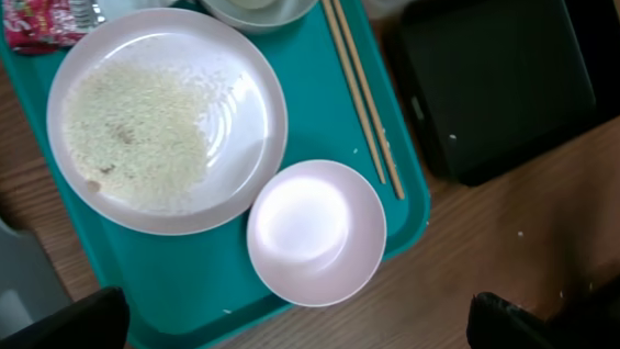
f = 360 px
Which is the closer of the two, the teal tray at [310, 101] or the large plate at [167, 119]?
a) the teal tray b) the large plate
b
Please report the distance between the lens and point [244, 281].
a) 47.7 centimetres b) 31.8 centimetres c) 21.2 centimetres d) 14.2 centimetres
b
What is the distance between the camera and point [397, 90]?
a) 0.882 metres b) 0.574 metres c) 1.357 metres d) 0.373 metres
d
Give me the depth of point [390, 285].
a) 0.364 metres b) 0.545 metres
a
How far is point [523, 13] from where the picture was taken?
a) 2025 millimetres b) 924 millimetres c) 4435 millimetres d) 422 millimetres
d
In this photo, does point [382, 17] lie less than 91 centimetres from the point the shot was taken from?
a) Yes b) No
a
